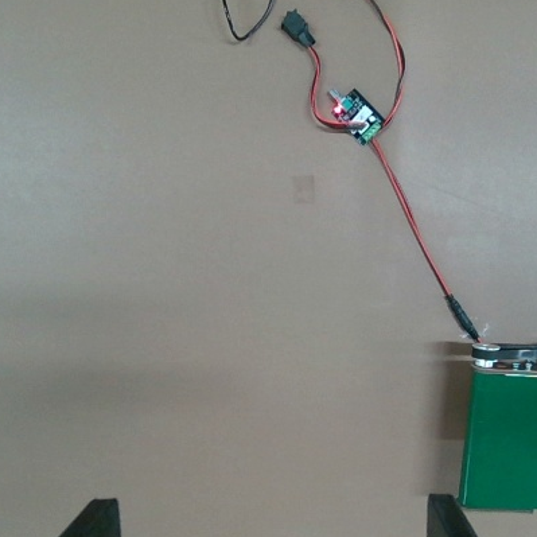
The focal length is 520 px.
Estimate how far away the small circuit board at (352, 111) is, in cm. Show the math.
Actual size ≈ 6.5 cm
Endpoints: (332, 90), (375, 134)
Apparent size = √((375 − 332)² + (134 − 90)²) = 62 px
Distance = focal length × actual size ÷ apparent size = 520 × 6.5 ÷ 62 = 54.5 cm
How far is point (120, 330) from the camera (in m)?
0.58
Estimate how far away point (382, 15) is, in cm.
54.0
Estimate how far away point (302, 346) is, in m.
0.59
